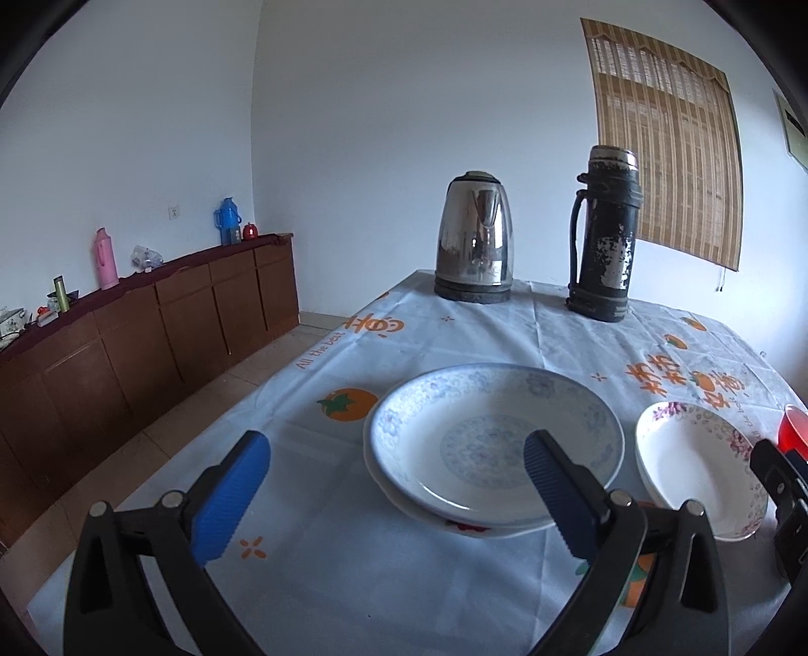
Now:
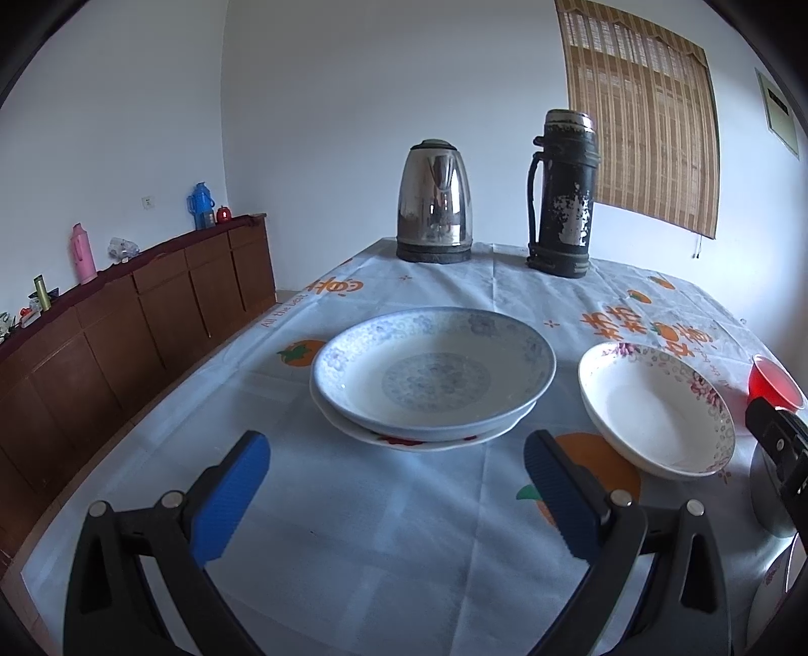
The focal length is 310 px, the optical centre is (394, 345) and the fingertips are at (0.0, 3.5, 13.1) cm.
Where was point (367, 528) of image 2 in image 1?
[428, 610]
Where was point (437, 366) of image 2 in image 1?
[496, 432]
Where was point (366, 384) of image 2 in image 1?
[423, 452]
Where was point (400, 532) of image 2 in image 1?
[463, 614]
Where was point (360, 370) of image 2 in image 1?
[415, 434]
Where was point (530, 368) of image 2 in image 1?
[593, 438]
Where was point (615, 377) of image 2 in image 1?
[664, 438]
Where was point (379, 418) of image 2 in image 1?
[441, 496]
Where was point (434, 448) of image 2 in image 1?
[501, 535]
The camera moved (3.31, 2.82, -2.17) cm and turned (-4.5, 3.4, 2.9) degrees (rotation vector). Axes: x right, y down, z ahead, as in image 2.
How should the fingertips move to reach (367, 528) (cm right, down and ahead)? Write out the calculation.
Same point in image 1: (428, 610)
Lens distortion: too large to triangulate
Depth ~ 15.2 cm
Right of the camera ~ -1.6 cm
Down from the camera ~ 10.3 cm
Offset = (right, down, depth) - fingertips = (-1.6, 10.3, 15.2) - (0.0, 3.5, 13.1) = (-1.6, 6.8, 2.1) cm
Between the fingers? no
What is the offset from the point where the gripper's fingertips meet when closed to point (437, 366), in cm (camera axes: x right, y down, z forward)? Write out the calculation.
Same point in image 1: (496, 432)
Lens distortion: too large to triangulate
Depth ~ 25.6 cm
Right of the camera = (x - centre x) * depth / focal length = (437 - 394) * 25.6 / 310 = 3.6 cm
Down from the camera = (y - centre y) * depth / focal length = (366 - 345) * 25.6 / 310 = 1.7 cm
Offset = (right, down, depth) - fingertips = (3.6, 1.7, 25.6) - (0.0, 3.5, 13.1) = (3.6, -1.8, 12.5) cm
Between the fingers? no
